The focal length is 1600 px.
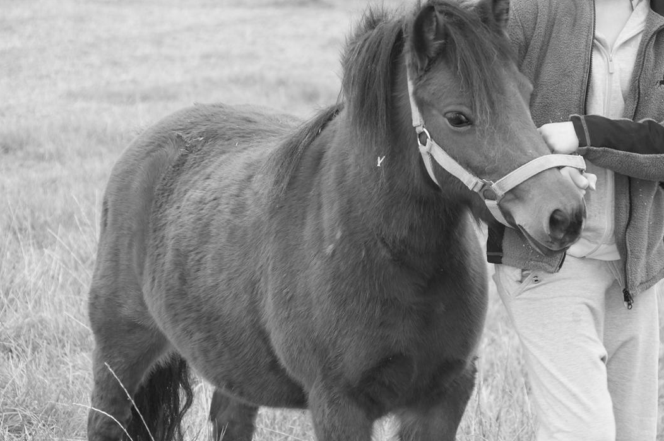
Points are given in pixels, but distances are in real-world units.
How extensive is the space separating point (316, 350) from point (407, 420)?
1.72 ft

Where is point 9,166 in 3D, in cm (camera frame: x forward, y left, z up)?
(1661, 335, 56)

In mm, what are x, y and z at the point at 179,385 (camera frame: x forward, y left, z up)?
(8017, 763, -824)

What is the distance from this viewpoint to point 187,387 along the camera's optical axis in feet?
26.5

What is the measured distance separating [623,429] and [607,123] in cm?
119

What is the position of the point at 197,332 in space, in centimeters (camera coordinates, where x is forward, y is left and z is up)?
(655, 55, -46)

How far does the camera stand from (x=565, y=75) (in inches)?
214

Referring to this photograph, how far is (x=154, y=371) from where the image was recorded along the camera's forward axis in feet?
25.9

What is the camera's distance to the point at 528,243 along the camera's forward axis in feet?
17.5

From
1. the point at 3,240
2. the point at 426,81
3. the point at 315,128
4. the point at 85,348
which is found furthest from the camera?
the point at 3,240

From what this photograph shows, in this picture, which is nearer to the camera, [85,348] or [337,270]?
[337,270]

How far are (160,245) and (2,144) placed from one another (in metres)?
11.1

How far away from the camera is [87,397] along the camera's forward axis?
824 centimetres

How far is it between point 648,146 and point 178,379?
3482 millimetres

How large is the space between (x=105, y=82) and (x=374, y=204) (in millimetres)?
21218

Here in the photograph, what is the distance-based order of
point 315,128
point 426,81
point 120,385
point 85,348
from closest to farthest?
point 426,81 < point 315,128 < point 120,385 < point 85,348

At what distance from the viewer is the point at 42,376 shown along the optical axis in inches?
319

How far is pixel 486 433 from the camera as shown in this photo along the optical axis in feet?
24.7

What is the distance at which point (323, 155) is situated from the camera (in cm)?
583

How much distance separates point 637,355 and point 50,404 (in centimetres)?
331

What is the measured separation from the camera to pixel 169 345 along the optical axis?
302 inches

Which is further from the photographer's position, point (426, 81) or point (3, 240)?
point (3, 240)

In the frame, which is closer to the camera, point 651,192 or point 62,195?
point 651,192
